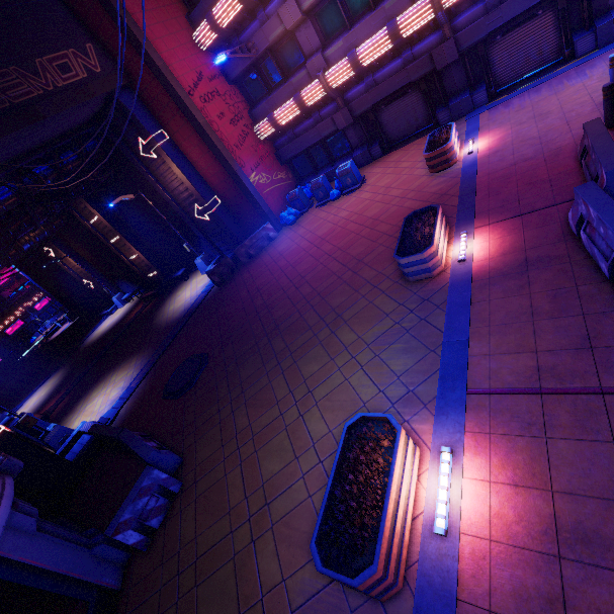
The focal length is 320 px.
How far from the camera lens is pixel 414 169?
13680 mm

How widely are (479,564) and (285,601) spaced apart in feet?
9.55

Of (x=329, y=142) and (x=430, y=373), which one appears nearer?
(x=430, y=373)

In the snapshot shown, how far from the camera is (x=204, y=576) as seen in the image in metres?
5.88

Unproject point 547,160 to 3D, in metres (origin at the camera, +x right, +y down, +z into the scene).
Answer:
(6.61, -4.02, 8.93)

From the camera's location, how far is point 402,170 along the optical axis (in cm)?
1436

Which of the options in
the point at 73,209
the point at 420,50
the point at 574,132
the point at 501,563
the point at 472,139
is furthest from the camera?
the point at 73,209

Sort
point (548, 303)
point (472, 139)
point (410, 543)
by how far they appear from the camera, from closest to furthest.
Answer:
point (410, 543) < point (548, 303) < point (472, 139)

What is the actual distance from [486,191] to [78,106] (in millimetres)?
15604

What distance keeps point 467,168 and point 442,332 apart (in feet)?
23.9

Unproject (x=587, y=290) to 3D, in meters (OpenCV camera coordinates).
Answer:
(4.89, -0.28, 5.65)

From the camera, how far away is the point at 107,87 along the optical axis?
1395 centimetres

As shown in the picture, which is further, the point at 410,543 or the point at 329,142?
the point at 329,142

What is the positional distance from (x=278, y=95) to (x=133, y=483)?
59.2ft

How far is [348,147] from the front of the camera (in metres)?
18.2

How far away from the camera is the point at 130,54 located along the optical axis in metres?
14.1

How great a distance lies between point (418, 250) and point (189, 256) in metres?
18.4

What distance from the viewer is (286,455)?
6784 millimetres

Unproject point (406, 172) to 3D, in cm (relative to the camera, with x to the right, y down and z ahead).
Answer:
(424, -575, 1394)

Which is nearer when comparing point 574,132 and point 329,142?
point 574,132

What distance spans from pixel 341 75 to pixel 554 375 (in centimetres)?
1534

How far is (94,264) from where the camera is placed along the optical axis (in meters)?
28.1

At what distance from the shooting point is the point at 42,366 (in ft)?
99.2
